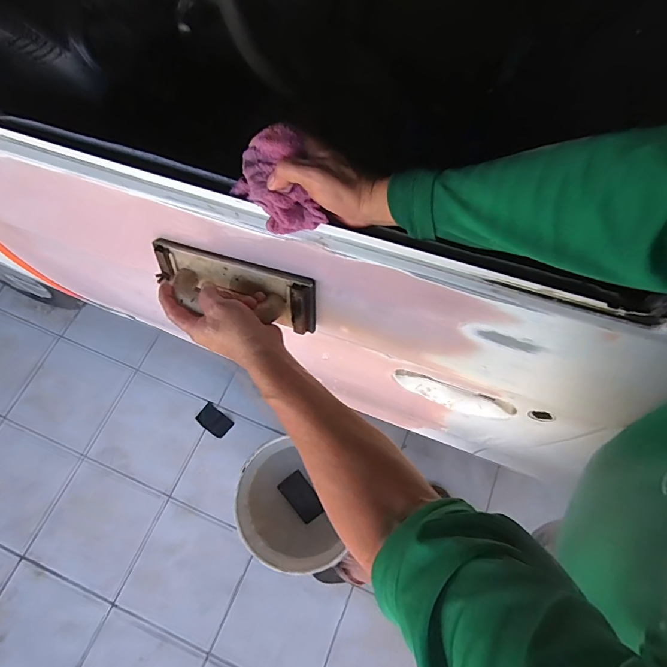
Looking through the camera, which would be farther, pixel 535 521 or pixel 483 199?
pixel 535 521

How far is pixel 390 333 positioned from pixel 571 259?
0.737ft

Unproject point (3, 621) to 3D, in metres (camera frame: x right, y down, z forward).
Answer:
(-0.901, 0.788, 1.137)

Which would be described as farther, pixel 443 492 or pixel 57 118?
pixel 443 492

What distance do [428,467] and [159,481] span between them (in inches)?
32.68

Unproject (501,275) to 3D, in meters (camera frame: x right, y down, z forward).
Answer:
(0.168, -0.058, 0.415)

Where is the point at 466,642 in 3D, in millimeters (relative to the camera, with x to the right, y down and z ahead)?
(70, 164, 220)

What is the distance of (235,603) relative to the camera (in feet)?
3.932

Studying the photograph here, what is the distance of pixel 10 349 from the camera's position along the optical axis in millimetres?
1410

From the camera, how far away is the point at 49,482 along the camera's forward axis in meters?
1.270

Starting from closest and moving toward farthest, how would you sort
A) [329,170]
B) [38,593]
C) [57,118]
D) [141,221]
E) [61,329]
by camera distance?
[329,170] → [141,221] → [57,118] → [38,593] → [61,329]

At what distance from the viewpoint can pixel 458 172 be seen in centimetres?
37.1

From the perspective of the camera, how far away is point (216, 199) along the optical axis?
1.571 ft

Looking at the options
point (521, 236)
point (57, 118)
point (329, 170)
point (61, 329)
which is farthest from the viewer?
point (61, 329)

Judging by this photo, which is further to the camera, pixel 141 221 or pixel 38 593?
pixel 38 593

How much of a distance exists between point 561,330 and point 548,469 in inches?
20.00

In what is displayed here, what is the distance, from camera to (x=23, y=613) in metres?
1.148

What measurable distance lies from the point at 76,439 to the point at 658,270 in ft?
4.947

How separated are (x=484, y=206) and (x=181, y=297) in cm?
35.5

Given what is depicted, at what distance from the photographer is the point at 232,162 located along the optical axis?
730mm

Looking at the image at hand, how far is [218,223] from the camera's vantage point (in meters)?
0.496

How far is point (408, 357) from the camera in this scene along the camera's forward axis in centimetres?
53.8

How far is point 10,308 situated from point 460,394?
5.187 feet
